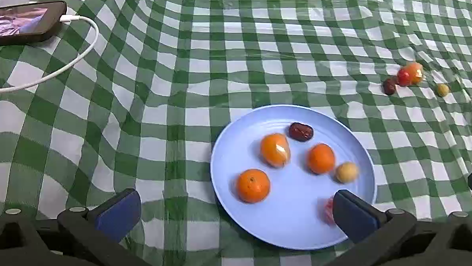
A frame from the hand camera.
<question>If the larger orange fruit at pixel 252,184 shifted slightly right in the frame, would the horizontal distance between the larger orange fruit at pixel 252,184 and the dark red fruit at pixel 389,83 shrink?</question>
<answer>Yes</answer>
<question>If the small yellow fruit at pixel 347,171 and the larger orange fruit at pixel 252,184 were accidentally swapped, on which side of the small yellow fruit at pixel 347,171 would the larger orange fruit at pixel 252,184 then be, left or right?</question>
<answer>Right</answer>
<question>If this photo were turned upside down, which would then appear higher in it: the dark red fruit at pixel 389,83 or the small yellow fruit at pixel 347,171?</question>
<answer>The small yellow fruit</answer>
<question>Suppose a lens blur is added that grows stronger with distance from the camera. Which of the dark red fruit at pixel 389,83 or the larger orange fruit at pixel 252,184 would be less blurred?</question>
<answer>The larger orange fruit</answer>
<question>Which way does the dark red fruit at pixel 389,83 travel if it's shoved outward, away from the photo's middle, right or left?</question>
<answer>Right</answer>
<question>Suppose the image is cut down the middle and the two halves trade places. Would the small yellow fruit at pixel 347,171 then sit in the left-hand half?</question>
<answer>Yes</answer>
